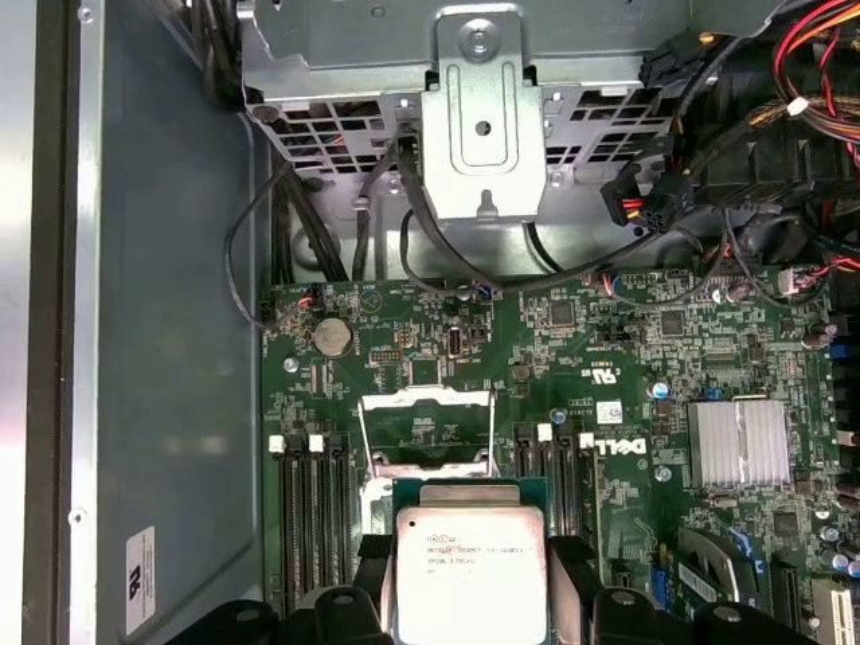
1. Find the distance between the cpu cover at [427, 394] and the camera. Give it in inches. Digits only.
11.2
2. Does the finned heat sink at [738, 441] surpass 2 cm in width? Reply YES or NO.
YES
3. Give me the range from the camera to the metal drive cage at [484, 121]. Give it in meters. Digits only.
0.210
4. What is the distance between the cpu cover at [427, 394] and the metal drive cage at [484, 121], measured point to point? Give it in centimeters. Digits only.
14.0
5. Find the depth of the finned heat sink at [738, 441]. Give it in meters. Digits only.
0.266
